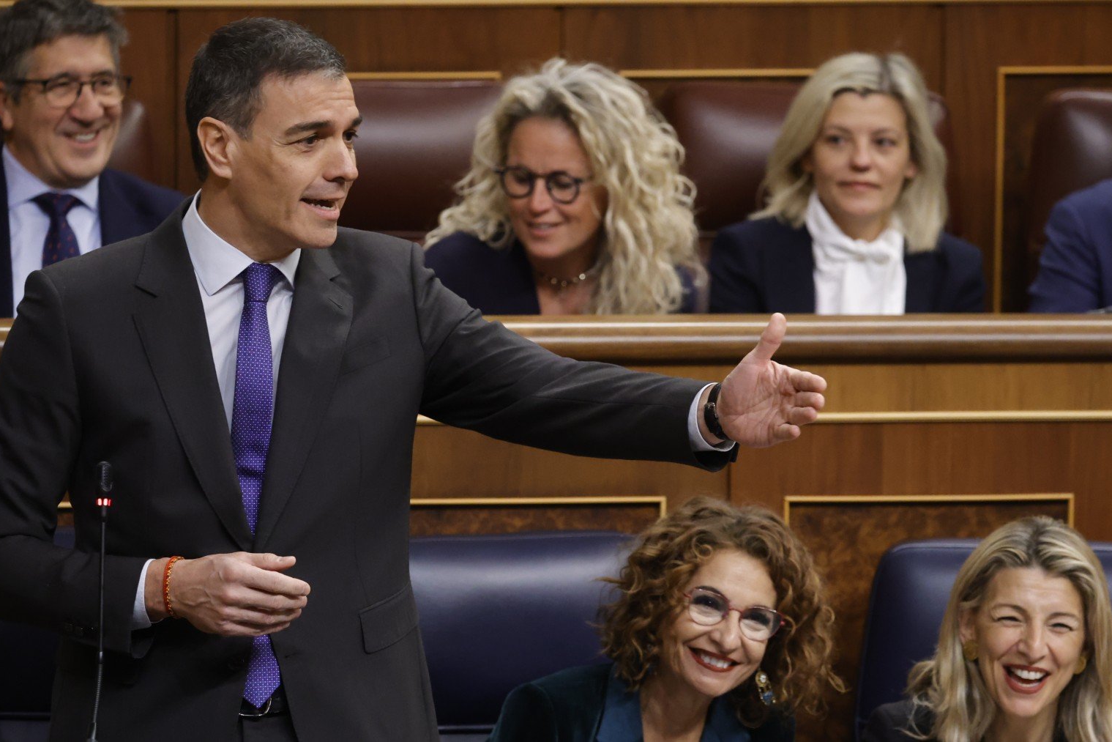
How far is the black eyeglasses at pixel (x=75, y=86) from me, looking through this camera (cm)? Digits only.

288.8

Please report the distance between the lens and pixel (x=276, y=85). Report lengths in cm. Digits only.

180.8

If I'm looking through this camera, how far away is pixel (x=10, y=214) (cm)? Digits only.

290.5

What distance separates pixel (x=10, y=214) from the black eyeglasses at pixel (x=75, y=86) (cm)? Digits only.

17.5

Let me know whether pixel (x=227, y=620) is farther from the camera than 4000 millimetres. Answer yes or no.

No.

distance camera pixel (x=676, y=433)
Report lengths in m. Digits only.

1.834

